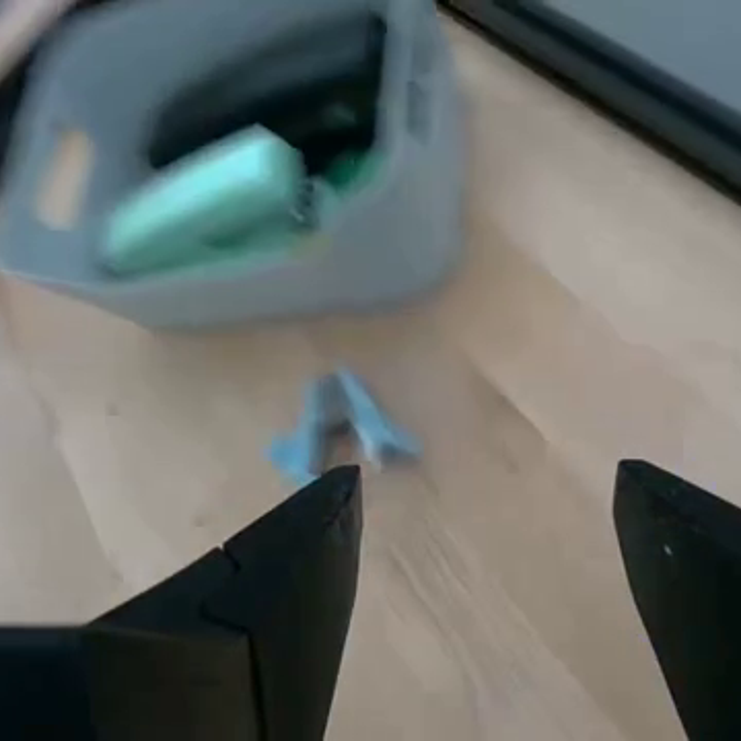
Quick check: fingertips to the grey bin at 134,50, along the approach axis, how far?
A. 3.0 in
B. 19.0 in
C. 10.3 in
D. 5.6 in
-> C
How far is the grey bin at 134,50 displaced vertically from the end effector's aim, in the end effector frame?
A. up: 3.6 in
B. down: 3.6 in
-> A
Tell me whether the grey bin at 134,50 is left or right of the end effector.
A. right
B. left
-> B
